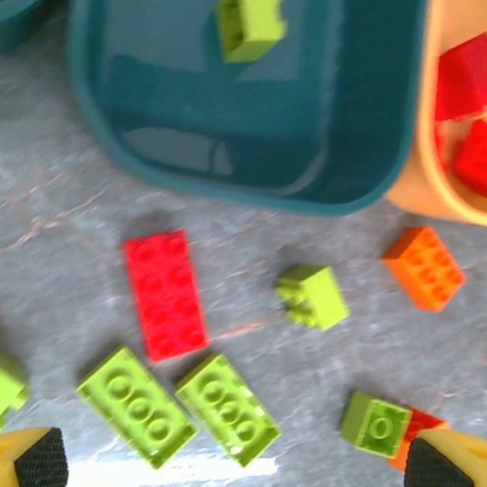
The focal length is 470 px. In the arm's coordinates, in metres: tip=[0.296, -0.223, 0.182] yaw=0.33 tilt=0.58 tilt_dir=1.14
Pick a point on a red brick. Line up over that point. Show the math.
Red brick: pixel (166, 294)
Going straight down, the gripper lands at: (106, 332)
Error right in the picture ≈ 0.028 m
Error up in the picture ≈ 0.020 m
Picture right, in the arm's axes = (cos(yaw), sin(yaw)) = (cos(0.33), sin(0.33)) = (0.946, 0.324)
Picture up, in the arm's axes = (-sin(yaw), cos(yaw)) = (-0.324, 0.946)
Move = error right * picture right + error up * picture up = 0.028 * (0.946, 0.324) + 0.020 * (-0.324, 0.946) = (0.020, 0.028) m
Goal = tip + move = (0.296, -0.223) + (0.020, 0.028) = (0.316, -0.195) m
Length of the move = sqrt(0.020^2 + 0.028^2) = 0.034 m
Already lined up (within 0.02 m)? 0.034 >= 0.02, so no
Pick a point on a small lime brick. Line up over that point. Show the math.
Small lime brick: pixel (374, 421)
Going straight down, the gripper lands at: (106, 332)
Error right in the picture ≈ 0.155 m
Error up in the picture ≈ -0.065 m
Picture right, in the arm's axes = (cos(yaw), sin(yaw)) = (cos(0.33), sin(0.33)) = (0.946, 0.324)
Picture up, in the arm's axes = (-sin(yaw), cos(yaw)) = (-0.324, 0.946)
Move = error right * picture right + error up * picture up = 0.155 * (0.946, 0.324) + (-0.065) * (-0.324, 0.946) = (0.168, -0.011) m
Goal = tip + move = (0.296, -0.223) + (0.168, -0.011) = (0.464, -0.234) m
Length of the move = sqrt(0.168^2 + (-0.011)^2) = 0.168 m
Already lined up (within 0.02 m)? 0.168 >= 0.02, so no
